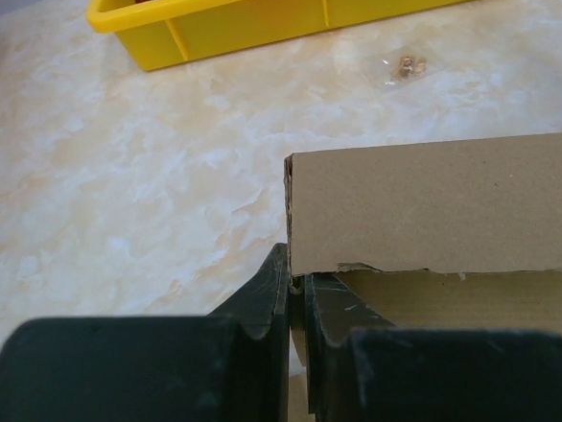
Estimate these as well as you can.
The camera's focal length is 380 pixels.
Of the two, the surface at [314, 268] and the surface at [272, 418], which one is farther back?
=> Of the pair the surface at [314, 268] and the surface at [272, 418], the one farther out is the surface at [314, 268].
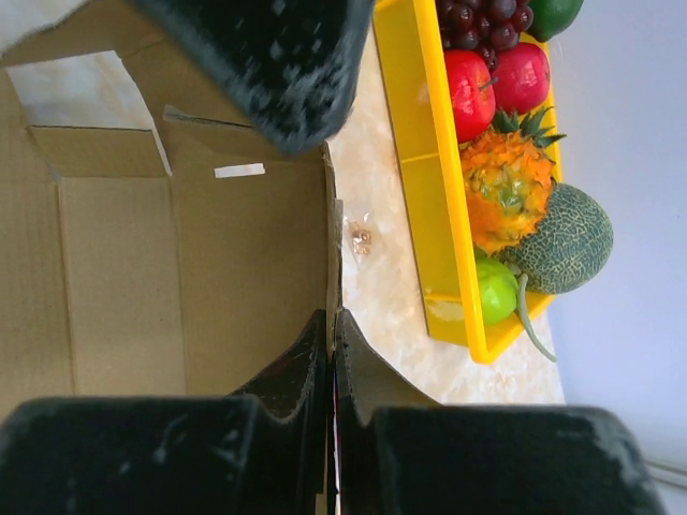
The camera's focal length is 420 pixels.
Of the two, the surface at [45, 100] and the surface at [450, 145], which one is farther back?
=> Of the pair the surface at [45, 100] and the surface at [450, 145], the one farther out is the surface at [450, 145].
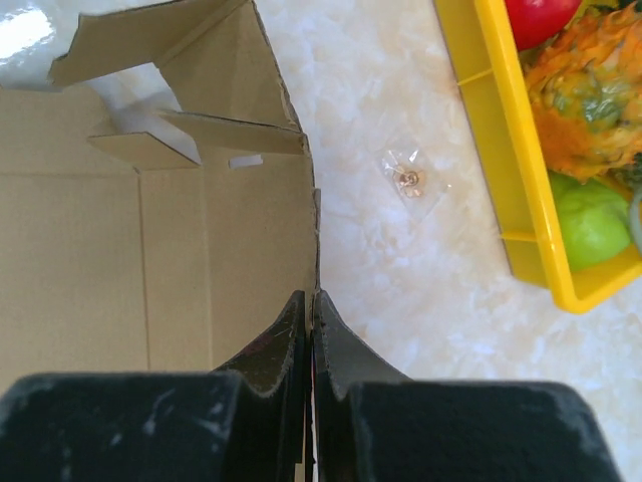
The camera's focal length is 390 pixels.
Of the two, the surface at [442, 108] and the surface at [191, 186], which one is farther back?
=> Of the pair the surface at [442, 108] and the surface at [191, 186], the one farther out is the surface at [442, 108].
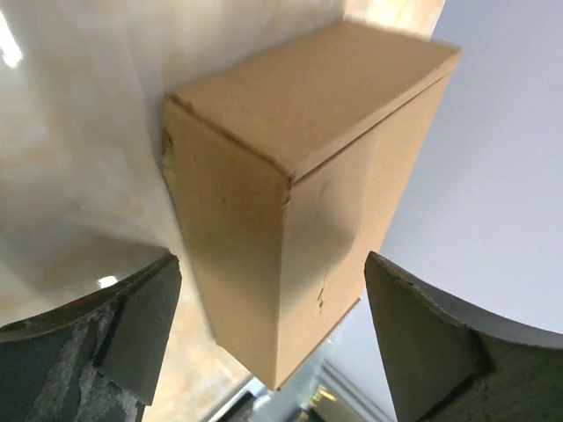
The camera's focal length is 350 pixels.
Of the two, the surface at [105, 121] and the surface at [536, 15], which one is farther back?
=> Of the pair the surface at [105, 121] and the surface at [536, 15], the one farther out is the surface at [536, 15].
